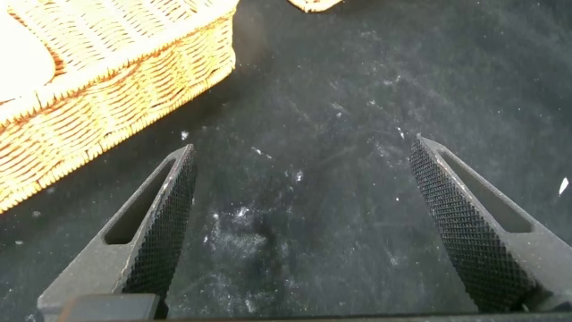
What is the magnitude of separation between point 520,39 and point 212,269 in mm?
404

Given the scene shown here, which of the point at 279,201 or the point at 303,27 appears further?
the point at 303,27

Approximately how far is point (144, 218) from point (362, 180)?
16.9 centimetres

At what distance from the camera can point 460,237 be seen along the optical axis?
8.8 cm

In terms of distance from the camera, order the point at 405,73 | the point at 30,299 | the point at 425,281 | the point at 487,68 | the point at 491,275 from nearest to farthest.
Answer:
1. the point at 491,275
2. the point at 30,299
3. the point at 425,281
4. the point at 405,73
5. the point at 487,68

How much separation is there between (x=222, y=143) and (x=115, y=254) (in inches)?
5.83

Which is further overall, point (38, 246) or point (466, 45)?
point (466, 45)

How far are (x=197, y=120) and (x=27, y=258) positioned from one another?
0.133 metres

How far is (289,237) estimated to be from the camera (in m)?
0.193

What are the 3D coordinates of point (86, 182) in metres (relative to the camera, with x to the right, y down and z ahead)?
(-0.129, 0.015, 0.190)

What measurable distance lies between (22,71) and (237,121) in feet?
0.527

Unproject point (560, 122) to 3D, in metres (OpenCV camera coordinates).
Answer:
(0.273, -0.036, 0.278)

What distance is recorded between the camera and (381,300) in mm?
184

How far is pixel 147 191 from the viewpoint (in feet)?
0.309

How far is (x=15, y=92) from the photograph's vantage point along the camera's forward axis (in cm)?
20.2

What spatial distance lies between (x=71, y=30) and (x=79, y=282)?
0.248 m

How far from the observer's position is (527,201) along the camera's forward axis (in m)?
0.233

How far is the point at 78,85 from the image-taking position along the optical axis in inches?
5.84

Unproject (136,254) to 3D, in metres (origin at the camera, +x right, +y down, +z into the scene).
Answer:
(-0.037, 0.024, 0.073)

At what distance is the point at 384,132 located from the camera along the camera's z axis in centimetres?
24.2

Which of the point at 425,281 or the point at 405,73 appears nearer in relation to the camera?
the point at 425,281

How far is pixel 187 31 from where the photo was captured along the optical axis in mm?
177

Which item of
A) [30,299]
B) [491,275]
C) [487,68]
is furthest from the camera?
[487,68]
